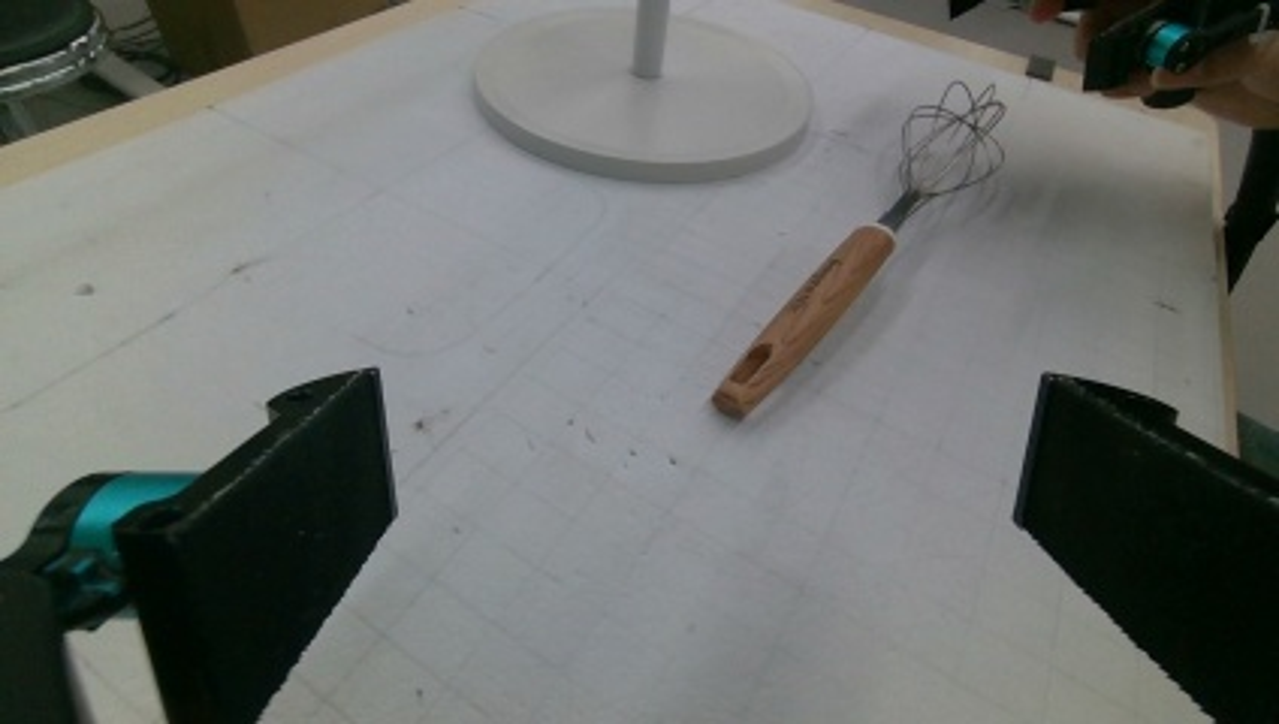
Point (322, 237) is 0.0cm above the work surface.
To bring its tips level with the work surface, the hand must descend 10.5cm.
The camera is 19.3cm above the work surface.
